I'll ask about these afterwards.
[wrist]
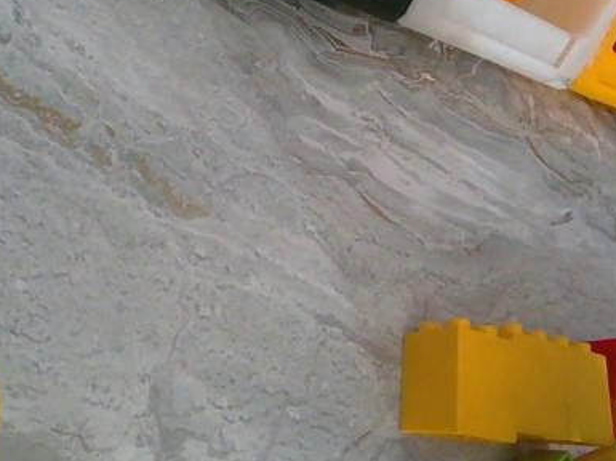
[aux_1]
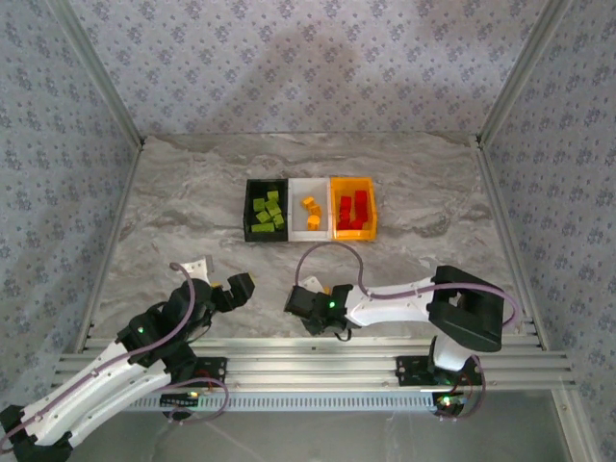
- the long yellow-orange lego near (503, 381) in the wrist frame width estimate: 4.6 cm
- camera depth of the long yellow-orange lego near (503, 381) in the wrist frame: 24.4 cm
